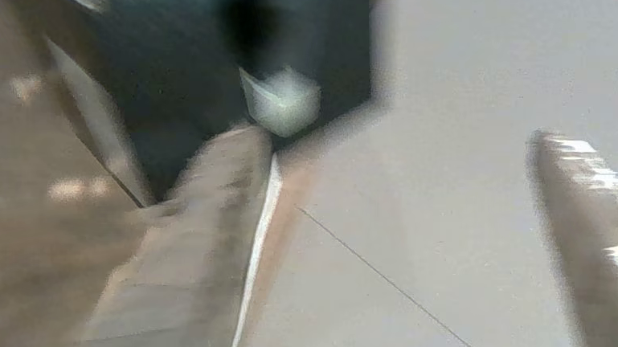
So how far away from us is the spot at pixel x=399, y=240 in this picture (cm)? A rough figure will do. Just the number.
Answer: 51
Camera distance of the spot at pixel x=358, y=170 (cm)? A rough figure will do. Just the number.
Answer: 55
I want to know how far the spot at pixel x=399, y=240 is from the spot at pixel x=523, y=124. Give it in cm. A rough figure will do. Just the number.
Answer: 17
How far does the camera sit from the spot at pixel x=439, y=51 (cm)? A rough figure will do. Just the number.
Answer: 48
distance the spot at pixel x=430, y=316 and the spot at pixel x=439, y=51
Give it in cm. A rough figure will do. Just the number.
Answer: 25
